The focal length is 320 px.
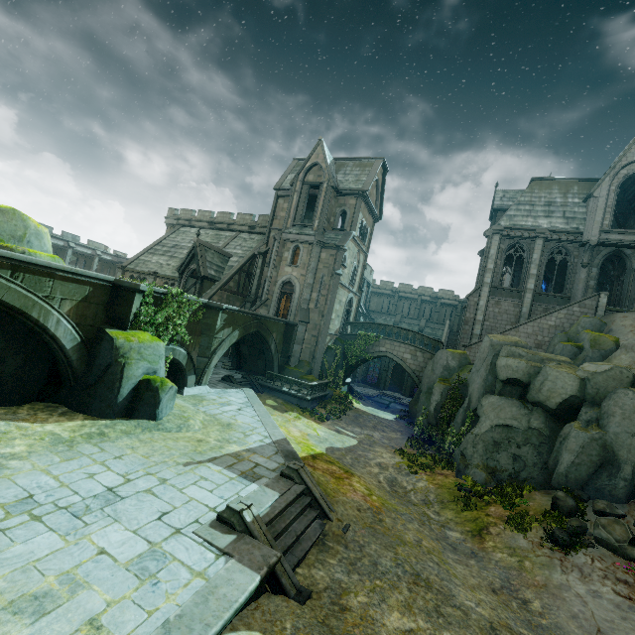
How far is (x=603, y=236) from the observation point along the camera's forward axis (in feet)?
82.6

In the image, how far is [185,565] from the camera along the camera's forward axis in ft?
19.3

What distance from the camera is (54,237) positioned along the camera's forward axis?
41469mm

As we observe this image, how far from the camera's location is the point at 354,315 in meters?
33.8

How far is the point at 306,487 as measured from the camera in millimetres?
9742

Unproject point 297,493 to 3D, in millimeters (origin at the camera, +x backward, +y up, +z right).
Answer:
(-9242, -5127, -592)

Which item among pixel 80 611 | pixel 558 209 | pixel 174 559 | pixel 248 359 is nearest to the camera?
pixel 80 611

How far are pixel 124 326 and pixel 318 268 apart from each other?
59.7ft

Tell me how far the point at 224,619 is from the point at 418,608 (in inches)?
186

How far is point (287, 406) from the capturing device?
2177cm

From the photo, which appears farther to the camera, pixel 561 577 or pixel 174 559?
pixel 561 577

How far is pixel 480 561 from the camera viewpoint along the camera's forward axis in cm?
1054

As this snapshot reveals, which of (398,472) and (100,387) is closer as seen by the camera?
(100,387)

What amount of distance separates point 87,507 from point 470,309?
97.0 feet

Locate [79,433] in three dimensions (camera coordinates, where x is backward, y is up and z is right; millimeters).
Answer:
(-9742, -3547, -7291)

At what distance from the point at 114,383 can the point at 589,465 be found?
1843 cm

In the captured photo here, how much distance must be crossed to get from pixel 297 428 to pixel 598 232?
27774 millimetres

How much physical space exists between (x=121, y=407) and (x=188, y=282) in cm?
2005

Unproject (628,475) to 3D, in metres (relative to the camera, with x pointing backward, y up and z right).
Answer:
(-11.77, -5.87, 11.53)

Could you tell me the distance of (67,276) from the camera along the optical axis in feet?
35.7

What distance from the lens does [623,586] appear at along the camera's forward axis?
30.0ft

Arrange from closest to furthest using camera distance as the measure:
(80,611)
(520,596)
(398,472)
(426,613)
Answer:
(80,611)
(426,613)
(520,596)
(398,472)

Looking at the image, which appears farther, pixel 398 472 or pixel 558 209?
pixel 558 209
